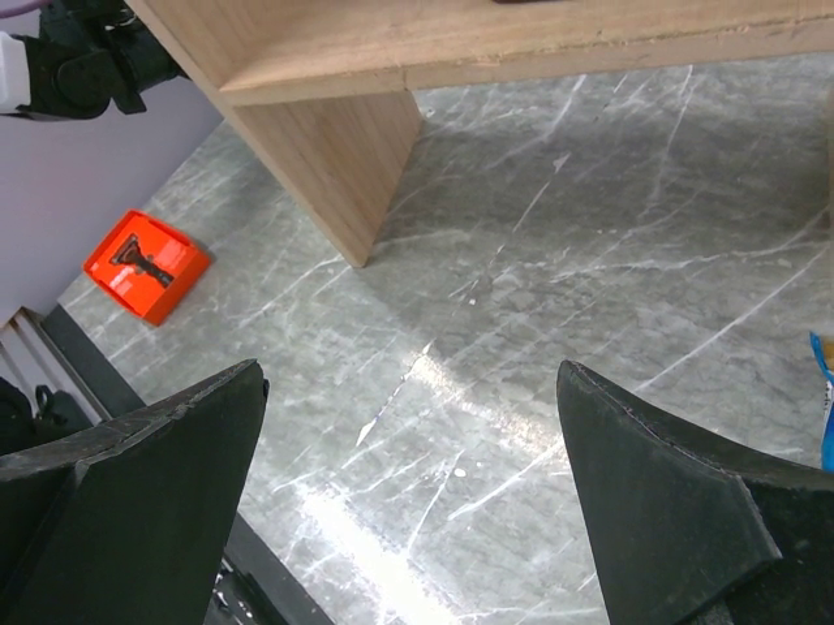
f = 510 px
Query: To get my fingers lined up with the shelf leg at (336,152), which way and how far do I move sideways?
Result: Lining my fingers up with the shelf leg at (336,152) takes a sideways move of 7.5 centimetres left.
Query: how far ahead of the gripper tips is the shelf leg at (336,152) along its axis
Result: In the gripper's forward direction, the gap from the tips to the shelf leg at (336,152) measures 30.7 centimetres.
